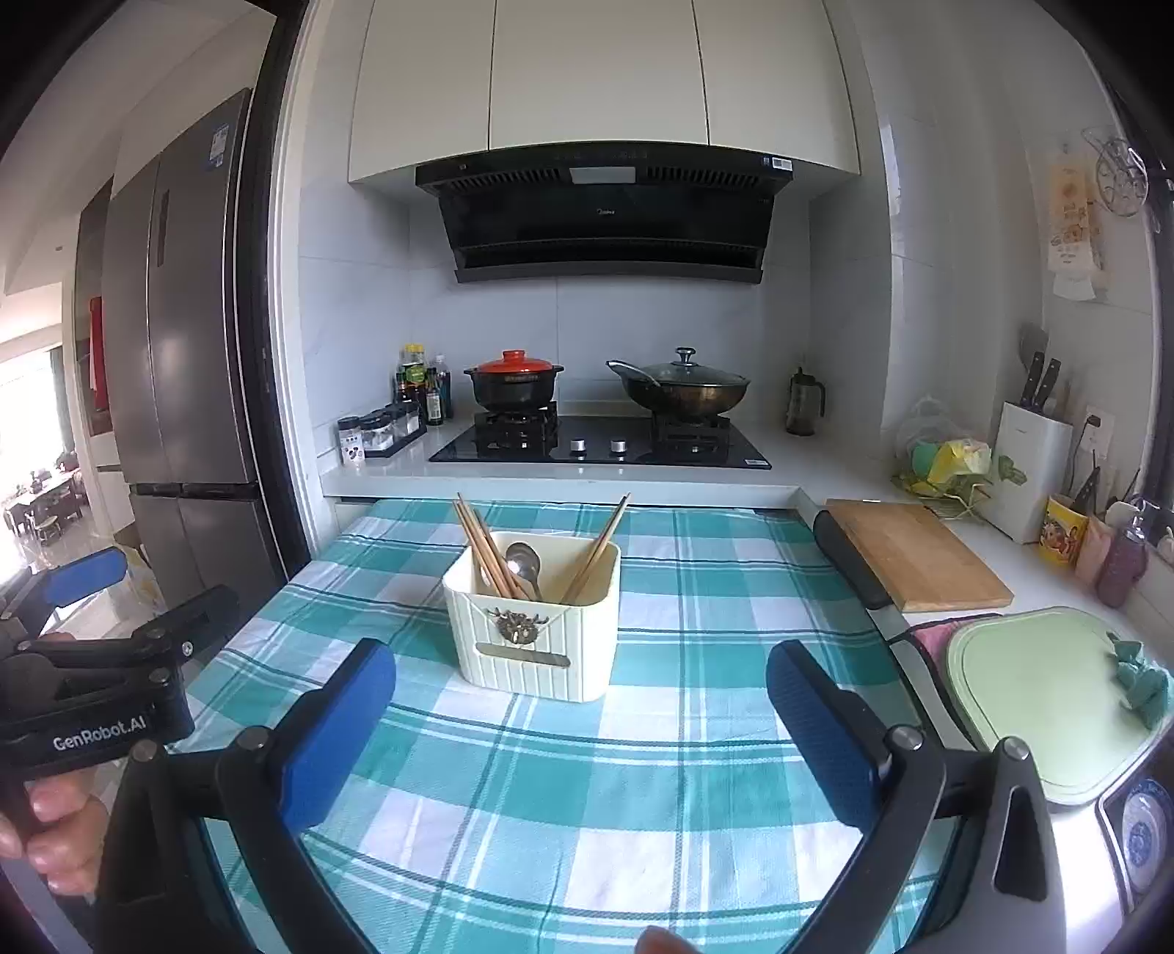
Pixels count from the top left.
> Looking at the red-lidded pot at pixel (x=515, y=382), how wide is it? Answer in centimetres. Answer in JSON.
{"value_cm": 20.7}
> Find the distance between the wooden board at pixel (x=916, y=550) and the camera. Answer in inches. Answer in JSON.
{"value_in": 20.5}
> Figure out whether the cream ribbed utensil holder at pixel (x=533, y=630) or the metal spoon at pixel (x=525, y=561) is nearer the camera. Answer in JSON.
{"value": "cream ribbed utensil holder"}
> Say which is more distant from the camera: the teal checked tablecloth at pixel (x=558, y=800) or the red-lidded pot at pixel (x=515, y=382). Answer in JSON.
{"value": "red-lidded pot"}
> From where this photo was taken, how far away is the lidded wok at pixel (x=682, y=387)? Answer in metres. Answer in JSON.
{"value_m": 0.941}
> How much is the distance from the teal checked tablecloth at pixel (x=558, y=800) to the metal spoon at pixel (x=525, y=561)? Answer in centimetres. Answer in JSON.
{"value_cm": 25.5}
